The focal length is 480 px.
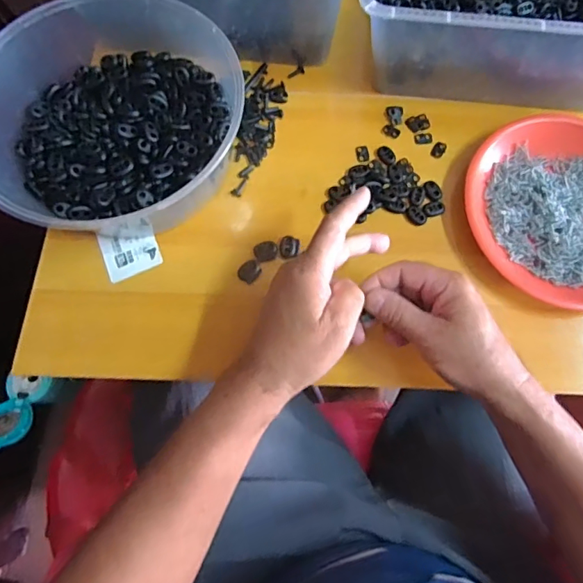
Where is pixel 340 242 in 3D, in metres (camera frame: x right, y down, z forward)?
(0.037, -0.039, 0.357)

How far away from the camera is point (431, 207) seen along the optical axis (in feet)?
1.505

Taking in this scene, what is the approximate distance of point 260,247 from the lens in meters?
0.462

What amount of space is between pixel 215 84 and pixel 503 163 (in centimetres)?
29.8

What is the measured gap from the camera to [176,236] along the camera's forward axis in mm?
469

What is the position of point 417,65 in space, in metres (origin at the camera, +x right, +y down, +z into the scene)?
(0.128, -0.231, 0.450)

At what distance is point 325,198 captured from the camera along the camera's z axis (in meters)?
0.471

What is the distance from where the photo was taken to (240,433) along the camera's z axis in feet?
1.144

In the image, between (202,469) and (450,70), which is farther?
(450,70)

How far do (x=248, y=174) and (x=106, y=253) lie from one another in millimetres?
153

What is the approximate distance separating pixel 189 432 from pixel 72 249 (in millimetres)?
228

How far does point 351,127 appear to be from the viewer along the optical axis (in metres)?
0.486

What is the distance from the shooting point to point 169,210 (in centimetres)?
46.4

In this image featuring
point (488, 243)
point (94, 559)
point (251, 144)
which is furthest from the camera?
point (251, 144)

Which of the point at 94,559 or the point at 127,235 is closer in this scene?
the point at 94,559

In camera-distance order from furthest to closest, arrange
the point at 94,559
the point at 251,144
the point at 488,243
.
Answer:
the point at 251,144 → the point at 488,243 → the point at 94,559

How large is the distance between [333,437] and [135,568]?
26.2cm

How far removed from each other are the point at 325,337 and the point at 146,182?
23.3 cm

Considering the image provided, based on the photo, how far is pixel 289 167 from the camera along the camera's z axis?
47.8 centimetres

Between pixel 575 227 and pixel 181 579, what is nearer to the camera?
pixel 181 579

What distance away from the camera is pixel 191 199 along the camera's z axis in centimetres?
46.6

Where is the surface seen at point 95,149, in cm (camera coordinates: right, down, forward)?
(-18.4, -13.7, 45.6)

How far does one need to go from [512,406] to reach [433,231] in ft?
0.588
